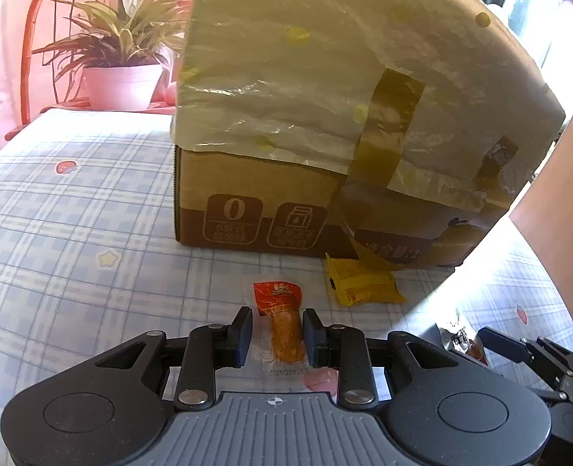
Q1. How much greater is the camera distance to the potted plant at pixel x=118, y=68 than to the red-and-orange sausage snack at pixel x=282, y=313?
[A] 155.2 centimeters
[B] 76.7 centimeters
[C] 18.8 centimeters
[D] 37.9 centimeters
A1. [C]

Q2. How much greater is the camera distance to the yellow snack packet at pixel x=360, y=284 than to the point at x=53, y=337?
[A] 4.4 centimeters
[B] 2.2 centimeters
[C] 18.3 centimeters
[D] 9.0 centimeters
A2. [D]

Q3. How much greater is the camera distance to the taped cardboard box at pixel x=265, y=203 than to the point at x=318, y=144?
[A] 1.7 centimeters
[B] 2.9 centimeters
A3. [B]

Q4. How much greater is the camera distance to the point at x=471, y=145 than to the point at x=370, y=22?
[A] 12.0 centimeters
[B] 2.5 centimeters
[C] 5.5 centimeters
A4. [C]

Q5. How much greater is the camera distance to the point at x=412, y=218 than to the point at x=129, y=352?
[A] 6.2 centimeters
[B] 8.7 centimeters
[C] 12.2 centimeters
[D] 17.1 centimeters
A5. [C]

